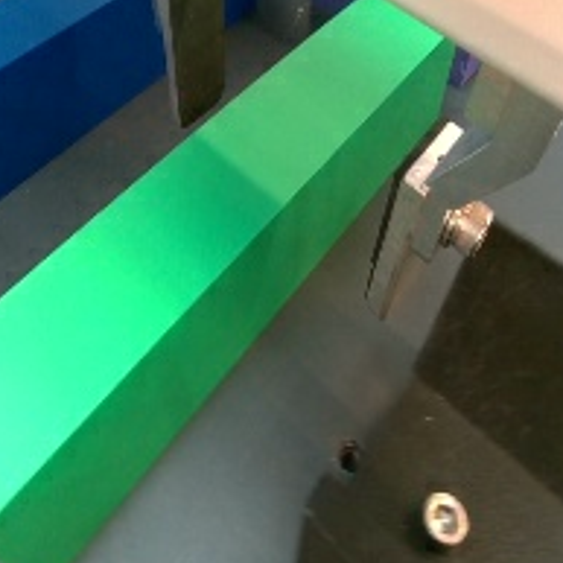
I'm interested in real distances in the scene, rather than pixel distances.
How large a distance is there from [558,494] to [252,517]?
80mm

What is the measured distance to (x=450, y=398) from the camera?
134mm

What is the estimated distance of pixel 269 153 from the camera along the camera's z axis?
0.137 meters

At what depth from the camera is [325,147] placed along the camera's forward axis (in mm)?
140

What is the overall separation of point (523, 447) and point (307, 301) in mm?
71

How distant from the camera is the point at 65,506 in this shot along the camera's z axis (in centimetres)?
10.2

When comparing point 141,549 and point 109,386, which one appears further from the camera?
point 141,549

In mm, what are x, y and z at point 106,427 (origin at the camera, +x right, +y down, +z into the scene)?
(-40, 25, 102)

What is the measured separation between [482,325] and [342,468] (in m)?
0.049

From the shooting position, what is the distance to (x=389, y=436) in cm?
12.9

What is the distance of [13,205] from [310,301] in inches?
4.80

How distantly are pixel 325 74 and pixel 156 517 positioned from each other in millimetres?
119

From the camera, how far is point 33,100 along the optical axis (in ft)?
0.564

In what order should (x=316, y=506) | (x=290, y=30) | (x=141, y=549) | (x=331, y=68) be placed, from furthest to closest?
(x=290, y=30), (x=331, y=68), (x=141, y=549), (x=316, y=506)

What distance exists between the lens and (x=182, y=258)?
0.378 ft

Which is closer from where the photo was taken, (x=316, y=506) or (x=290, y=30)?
(x=316, y=506)

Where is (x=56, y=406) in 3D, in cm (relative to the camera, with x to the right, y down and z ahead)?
(-4.8, 2.0, 9.5)

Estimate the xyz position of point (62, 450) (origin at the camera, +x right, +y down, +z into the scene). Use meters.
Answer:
(-0.046, 0.026, 0.092)

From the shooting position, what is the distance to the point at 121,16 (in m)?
0.188

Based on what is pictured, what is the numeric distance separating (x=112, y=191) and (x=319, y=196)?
0.089 meters

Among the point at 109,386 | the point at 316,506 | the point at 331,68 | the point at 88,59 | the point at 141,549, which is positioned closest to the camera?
the point at 316,506

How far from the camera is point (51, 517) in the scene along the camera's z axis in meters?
0.099
